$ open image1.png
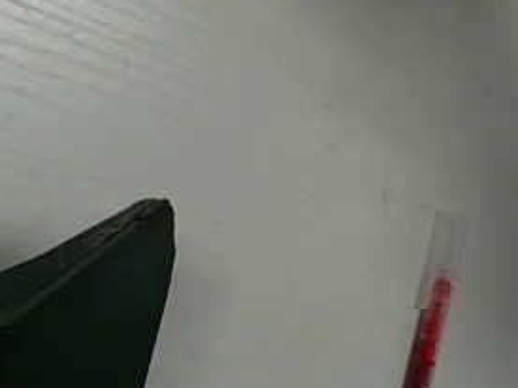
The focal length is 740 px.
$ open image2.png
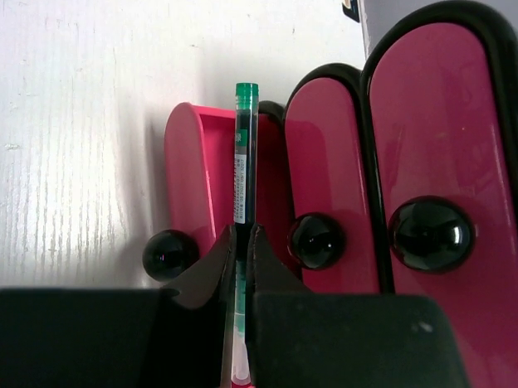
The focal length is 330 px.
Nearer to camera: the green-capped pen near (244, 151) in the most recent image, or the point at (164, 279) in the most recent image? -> The green-capped pen near (244, 151) in the most recent image
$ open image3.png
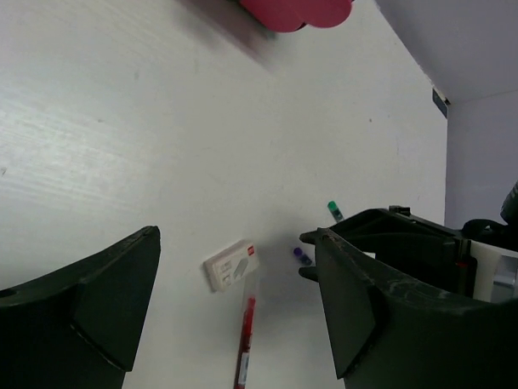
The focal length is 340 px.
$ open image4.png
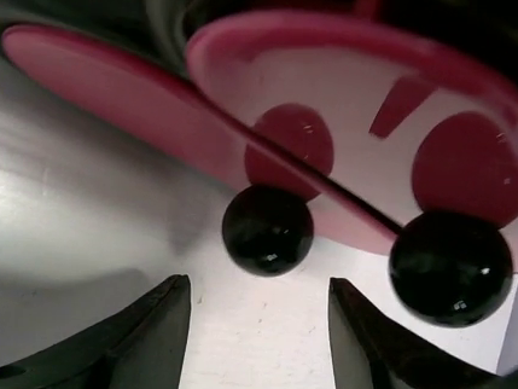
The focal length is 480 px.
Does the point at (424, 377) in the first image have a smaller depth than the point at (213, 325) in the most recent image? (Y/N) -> N
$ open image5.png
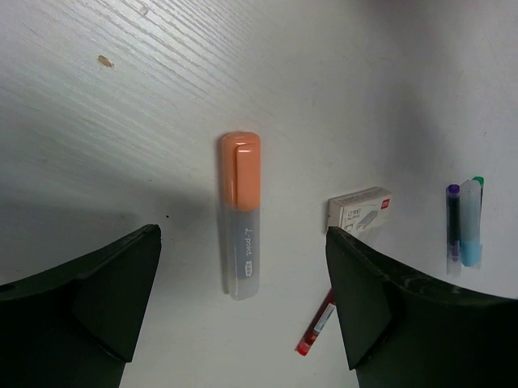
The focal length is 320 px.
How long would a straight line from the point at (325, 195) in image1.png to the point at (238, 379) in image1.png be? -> About 7.1 centimeters
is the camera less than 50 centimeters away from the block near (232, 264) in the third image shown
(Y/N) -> Y
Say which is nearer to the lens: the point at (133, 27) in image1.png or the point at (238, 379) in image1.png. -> The point at (133, 27) in image1.png
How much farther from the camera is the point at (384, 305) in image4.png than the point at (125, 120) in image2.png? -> 11.9 centimeters
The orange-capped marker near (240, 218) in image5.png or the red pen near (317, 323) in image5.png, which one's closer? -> The orange-capped marker
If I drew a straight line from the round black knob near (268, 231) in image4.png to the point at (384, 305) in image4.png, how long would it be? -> About 21.4 centimeters
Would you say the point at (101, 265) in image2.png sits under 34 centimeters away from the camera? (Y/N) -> Y
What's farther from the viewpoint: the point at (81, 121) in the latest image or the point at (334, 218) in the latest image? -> The point at (334, 218) in the latest image
